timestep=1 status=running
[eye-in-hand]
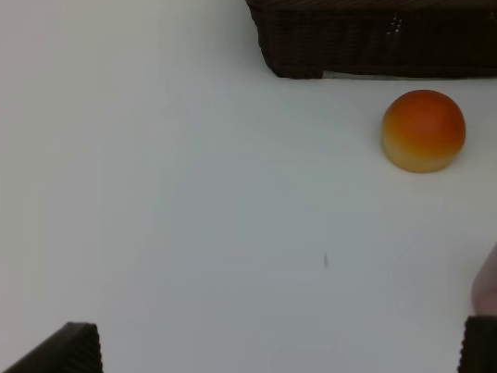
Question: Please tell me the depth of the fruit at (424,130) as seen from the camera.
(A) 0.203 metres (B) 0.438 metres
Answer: B

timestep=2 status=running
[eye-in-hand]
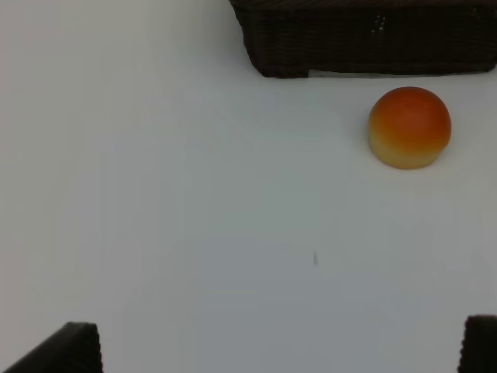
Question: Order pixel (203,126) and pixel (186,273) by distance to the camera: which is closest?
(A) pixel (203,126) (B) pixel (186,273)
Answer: B

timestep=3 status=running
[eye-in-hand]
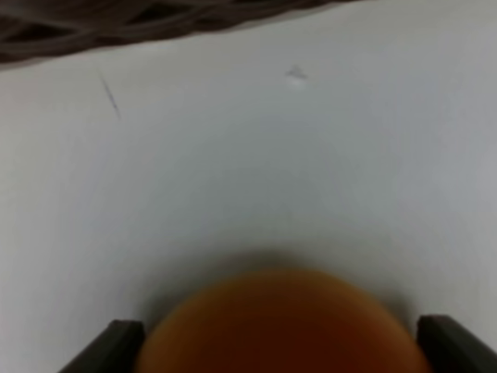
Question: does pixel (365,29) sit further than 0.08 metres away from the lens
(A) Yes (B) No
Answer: A

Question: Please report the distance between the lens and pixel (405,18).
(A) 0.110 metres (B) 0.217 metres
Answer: A

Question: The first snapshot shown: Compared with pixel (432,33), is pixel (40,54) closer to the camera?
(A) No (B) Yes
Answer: A

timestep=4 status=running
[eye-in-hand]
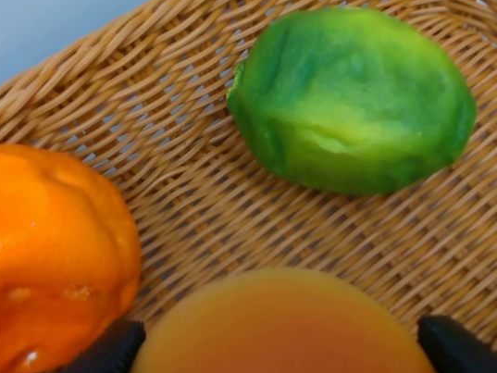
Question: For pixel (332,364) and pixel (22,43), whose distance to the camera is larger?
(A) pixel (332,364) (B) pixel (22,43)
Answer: B

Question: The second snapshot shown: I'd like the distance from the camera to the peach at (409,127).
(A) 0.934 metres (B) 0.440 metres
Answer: B

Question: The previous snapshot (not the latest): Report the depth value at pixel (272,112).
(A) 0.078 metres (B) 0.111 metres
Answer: B

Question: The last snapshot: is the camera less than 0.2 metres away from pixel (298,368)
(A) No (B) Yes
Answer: B

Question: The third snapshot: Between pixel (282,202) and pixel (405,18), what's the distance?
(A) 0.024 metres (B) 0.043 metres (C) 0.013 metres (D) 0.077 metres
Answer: B

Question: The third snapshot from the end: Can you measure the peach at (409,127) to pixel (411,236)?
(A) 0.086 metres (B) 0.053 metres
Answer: A

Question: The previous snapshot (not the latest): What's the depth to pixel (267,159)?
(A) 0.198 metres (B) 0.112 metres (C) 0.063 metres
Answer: B

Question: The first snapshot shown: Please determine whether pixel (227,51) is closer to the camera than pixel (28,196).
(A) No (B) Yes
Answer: A

